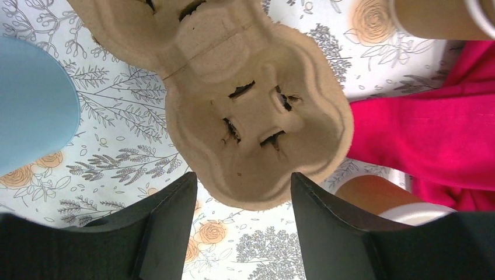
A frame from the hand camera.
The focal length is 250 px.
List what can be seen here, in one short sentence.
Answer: There is a brown moulded cup carrier, a light blue rounded object, a bright pink cloth, some tan cup-like items and a floral-patterned surface, with dark gripper fingers at the bottom.
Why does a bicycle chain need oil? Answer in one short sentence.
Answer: Oil reduces friction and wear between the chain's moving parts and helps prevent rust.
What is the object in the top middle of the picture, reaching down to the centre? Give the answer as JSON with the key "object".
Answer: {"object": "moulded cardboard cup carrier"}
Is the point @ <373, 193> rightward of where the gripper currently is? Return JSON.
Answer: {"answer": true}
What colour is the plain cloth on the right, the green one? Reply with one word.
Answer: Pink
